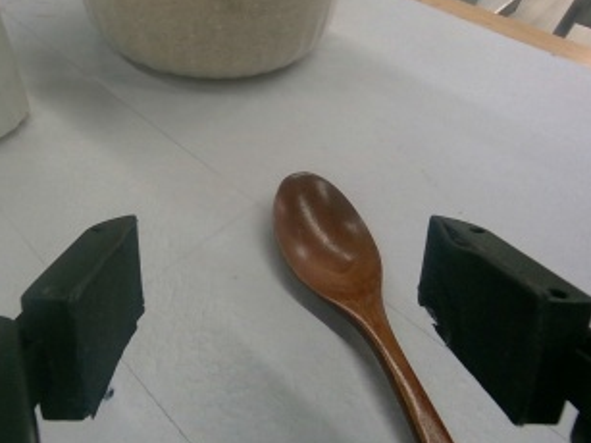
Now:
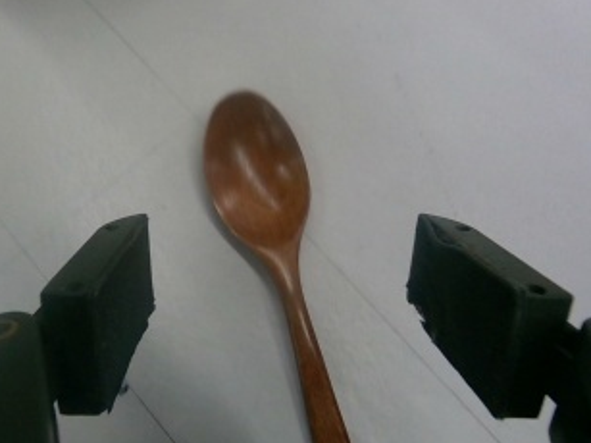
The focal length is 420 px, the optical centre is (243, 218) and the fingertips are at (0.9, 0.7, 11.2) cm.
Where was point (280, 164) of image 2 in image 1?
[346, 222]
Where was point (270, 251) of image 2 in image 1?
[350, 304]
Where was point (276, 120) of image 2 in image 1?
[335, 190]
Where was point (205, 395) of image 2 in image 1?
out of view
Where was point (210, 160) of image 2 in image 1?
[281, 225]
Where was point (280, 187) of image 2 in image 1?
[350, 242]
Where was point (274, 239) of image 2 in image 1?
[353, 292]
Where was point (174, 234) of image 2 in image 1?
[248, 299]
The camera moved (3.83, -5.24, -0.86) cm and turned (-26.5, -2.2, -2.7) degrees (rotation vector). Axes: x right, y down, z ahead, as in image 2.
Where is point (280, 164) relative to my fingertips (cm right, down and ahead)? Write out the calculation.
Match in image 1: (346, 222)
Lens distortion: small
Corrected for the turn = (346, 222) rotated by (26.5, 2.2, 2.7) degrees = (381, 19)
Parallax in y = 19 - 164 = -145 px
Pixels from centre = 19 - 218 = -199 px
Depth = (focal length * move down - pixels from centre * move ahead) / parallax = (420 * (-5.24) - (-199) * (-0.86)) / (-145) = (-2200.8 - 171.14) / (-145) = -2371.94 / (-145) = 16.4 cm
Right of the camera = (x - centre x) * depth / focal length = (280 - 243) * 16.4 / 420 = 1.4 cm
Down from the camera = (y - centre y) * depth / focal length = (164 - 218) * 16.4 / 420 = -2.1 cm
From the fingertips = (right, down, depth) - fingertips = (1.4, -2.1, 16.4) - (0.9, 0.7, 11.2) = (0.5, -2.8, 5.2) cm
Would closing now pinch that exact spot? no
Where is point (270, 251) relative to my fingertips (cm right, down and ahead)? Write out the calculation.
Match in image 1: (350, 304)
Lens distortion: small
Corrected for the turn = (350, 304) rotated by (26.5, 2.2, 2.7) degrees = (369, 112)
Parallax in y = 112 - 251 = -139 px
Pixels from centre = 112 - 218 = -106 px
Depth = (focal length * move down - pixels from centre * move ahead) / parallax = (420 * (-5.24) - (-106) * (-0.86)) / (-139) = (-2200.8 - 91.16) / (-139) = -2291.96 / (-139) = 16.5 cm
Right of the camera = (x - centre x) * depth / focal length = (270 - 243) * 16.5 / 420 = 1.1 cm
Down from the camera = (y - centre y) * depth / focal length = (251 - 218) * 16.5 / 420 = 1.3 cm
From the fingertips = (right, down, depth) - fingertips = (1.1, 1.3, 16.5) - (0.9, 0.7, 11.2) = (0.2, 0.6, 5.3) cm
Would closing now pinch that exact spot? no
